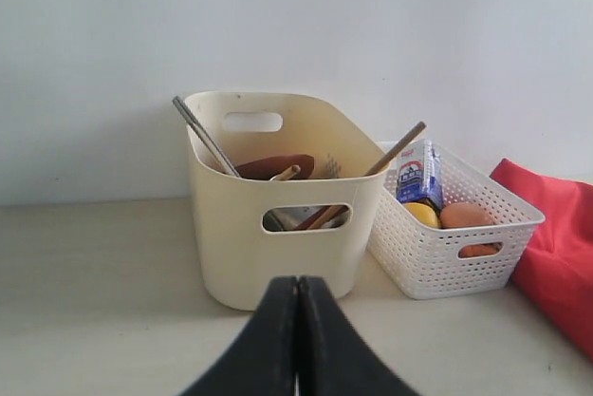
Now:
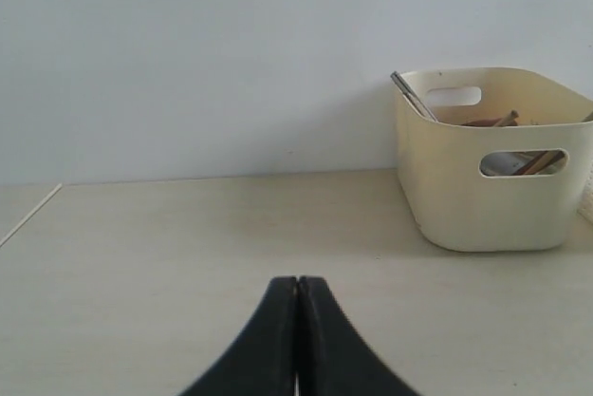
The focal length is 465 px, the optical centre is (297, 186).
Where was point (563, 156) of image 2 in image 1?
[347, 209]
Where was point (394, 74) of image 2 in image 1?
[176, 99]
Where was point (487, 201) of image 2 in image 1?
[272, 258]
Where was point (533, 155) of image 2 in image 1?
[318, 207]
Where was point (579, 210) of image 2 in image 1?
[368, 248]
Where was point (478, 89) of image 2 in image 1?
[278, 116]
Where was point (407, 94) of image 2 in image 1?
[192, 125]
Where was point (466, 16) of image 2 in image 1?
[263, 37]
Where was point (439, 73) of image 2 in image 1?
[237, 96]
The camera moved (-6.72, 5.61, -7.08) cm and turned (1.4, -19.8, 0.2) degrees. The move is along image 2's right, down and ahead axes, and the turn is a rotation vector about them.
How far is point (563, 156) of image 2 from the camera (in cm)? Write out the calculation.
In image 1: (347, 209)
Lens distortion: small
Without the rotation = (347, 209) rotated by (-1.4, 19.8, -0.2) degrees = (524, 223)
Shift in y = 223 - 156 = 67 px
Pixels from centre = 223 - 186 = 37 px
Depth = (focal length * move down - pixels from centre * move ahead) / shift = (465 * 5.61 - 37 * (-7.08)) / 67 = (2608.65 - (-261.96)) / 67 = 2870.61 / 67 = 42.8 cm
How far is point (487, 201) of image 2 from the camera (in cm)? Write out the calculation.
In image 1: (272, 258)
Lens distortion: small
Without the rotation = (272, 258) rotated by (-1.4, 19.8, -0.2) degrees = (437, 273)
Shift in y = 273 - 201 = 72 px
Pixels from centre = 273 - 186 = 87 px
Depth = (focal length * move down - pixels from centre * move ahead) / shift = (465 * 5.61 - 87 * (-7.08)) / 72 = (2608.65 - (-615.96)) / 72 = 3224.61 / 72 = 44.8 cm
